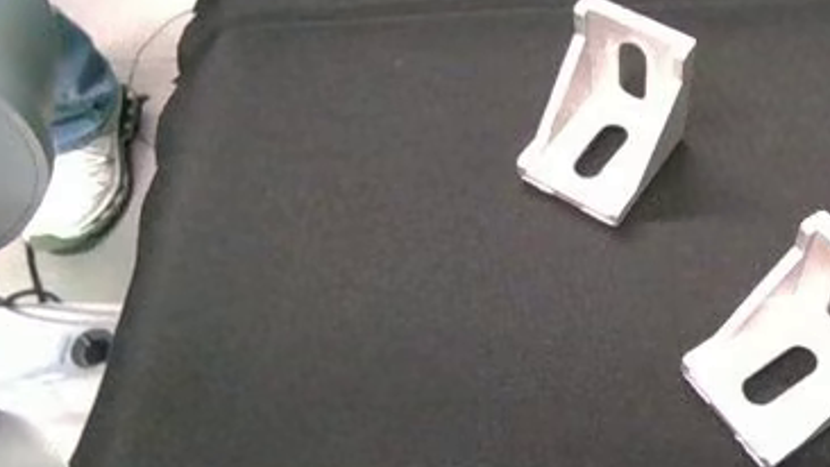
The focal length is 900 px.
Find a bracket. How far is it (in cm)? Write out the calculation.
Position in the image: (611, 125)
Edge pixels: (578, 205), (648, 18)
Size in the image = √((648 - 578)² + (205 - 18)²) = 200 px
Real size ≈ 5.5 cm
Depth = focal length · real size / size in the image = 900 · 5.5 / 200 = 24.8 cm
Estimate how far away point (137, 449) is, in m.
0.237
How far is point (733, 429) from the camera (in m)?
0.227
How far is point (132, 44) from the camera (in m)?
1.298
